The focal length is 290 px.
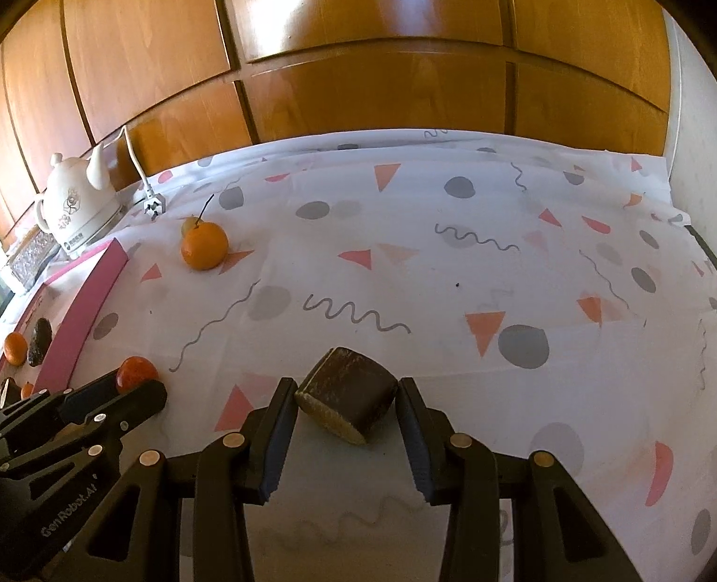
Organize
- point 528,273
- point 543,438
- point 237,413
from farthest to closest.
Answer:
point 528,273 > point 237,413 > point 543,438

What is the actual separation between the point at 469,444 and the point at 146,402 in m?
0.147

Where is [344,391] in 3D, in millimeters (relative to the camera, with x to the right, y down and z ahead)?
(-5, 36, 98)

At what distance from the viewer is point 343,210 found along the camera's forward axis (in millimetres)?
248

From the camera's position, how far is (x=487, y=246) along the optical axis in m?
0.197

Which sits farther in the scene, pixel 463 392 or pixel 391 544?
pixel 463 392

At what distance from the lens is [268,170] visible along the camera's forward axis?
34.0 centimetres

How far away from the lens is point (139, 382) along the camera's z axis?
4.49 inches

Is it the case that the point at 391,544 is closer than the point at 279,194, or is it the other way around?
the point at 391,544

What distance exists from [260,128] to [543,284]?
0.420 metres

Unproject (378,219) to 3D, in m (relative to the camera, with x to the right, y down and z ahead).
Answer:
(0.017, -0.059, 0.233)

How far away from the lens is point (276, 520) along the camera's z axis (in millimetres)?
84

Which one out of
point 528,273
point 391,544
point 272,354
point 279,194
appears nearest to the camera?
point 391,544

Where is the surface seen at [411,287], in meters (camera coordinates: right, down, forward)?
(0.032, -0.002, 0.174)

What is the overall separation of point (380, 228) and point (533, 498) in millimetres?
203

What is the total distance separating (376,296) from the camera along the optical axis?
0.563 ft

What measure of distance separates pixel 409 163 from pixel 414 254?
110 mm

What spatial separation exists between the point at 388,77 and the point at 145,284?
0.380 meters

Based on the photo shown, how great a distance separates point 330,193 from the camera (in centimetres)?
26.5

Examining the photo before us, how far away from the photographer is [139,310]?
0.594ft

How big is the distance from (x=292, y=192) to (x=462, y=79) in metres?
0.288

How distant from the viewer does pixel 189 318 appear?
0.562ft

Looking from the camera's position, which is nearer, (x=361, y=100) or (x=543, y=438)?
(x=543, y=438)
